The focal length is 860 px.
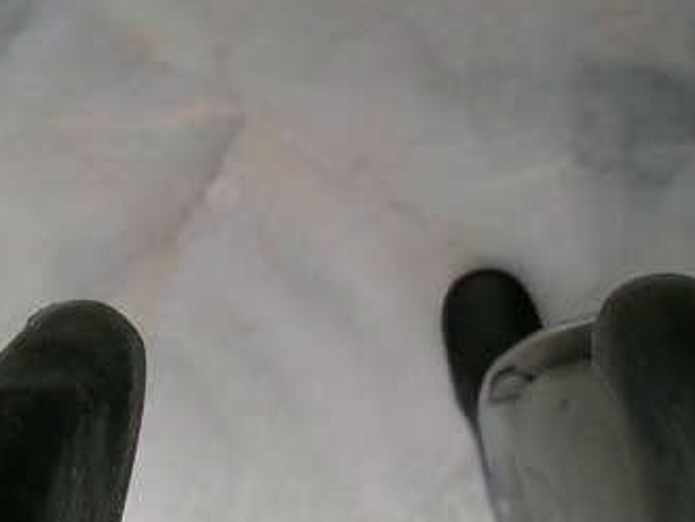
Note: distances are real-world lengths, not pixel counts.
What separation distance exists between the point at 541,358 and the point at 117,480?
6.50 inches

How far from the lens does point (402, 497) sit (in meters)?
0.62

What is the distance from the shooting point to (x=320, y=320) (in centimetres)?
62.5

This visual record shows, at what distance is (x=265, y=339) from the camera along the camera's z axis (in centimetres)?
63.0

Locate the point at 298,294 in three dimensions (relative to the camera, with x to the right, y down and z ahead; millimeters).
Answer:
(-36, 26, 626)

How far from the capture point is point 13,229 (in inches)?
25.36

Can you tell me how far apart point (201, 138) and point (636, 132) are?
30.6 centimetres

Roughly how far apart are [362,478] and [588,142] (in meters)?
0.29

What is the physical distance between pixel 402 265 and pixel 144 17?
259 mm

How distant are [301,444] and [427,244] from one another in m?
0.17

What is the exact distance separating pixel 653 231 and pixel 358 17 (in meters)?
0.25

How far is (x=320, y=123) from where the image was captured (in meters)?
0.62

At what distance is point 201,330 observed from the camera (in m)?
0.63

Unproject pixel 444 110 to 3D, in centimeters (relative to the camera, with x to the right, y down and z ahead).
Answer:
(6.8, -10.4, 61.1)

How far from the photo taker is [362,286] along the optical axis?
2.038 ft

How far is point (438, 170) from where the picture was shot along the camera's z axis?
613mm

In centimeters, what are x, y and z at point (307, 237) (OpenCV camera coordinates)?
(-2.9, -1.6, 62.4)

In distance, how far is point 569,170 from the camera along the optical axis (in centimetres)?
60.5
